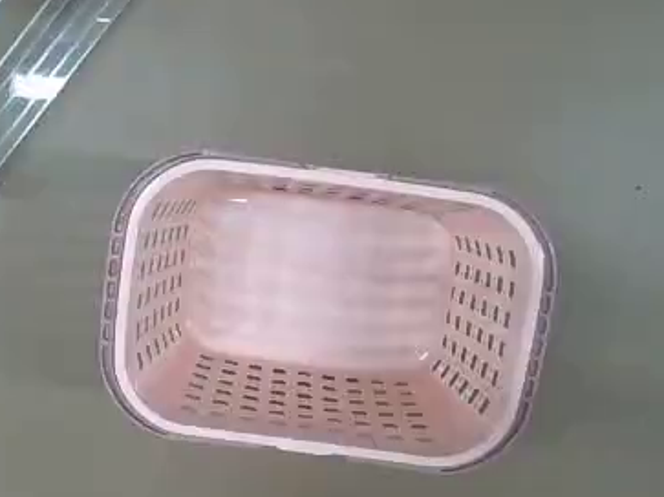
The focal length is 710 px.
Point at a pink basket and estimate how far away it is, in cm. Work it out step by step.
Position in the image: (324, 443)
Opposite edges: (105, 284), (546, 340)
Size in the image = √((546 − 105)² + (340 − 284)²) = 445 px
Actual size ≈ 30.2 cm
Distance from the camera = focal length × actual size ÷ size in the image = 710 × 30.2 ÷ 445 = 48.2 cm
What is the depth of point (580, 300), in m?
0.653
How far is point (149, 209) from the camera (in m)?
0.482
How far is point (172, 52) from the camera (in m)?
0.623
